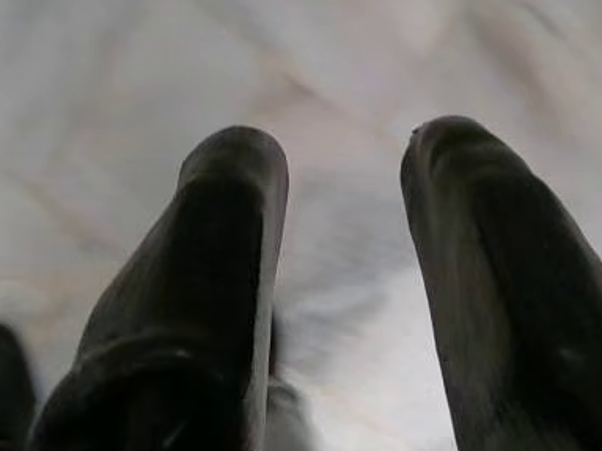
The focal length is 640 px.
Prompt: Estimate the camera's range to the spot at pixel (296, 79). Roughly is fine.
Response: ~663 millimetres

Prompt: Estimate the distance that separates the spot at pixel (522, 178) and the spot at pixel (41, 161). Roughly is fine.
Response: ~665 millimetres

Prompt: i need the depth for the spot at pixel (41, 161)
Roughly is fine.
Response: ~671 millimetres

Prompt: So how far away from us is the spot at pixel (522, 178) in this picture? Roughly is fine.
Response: ~79 millimetres

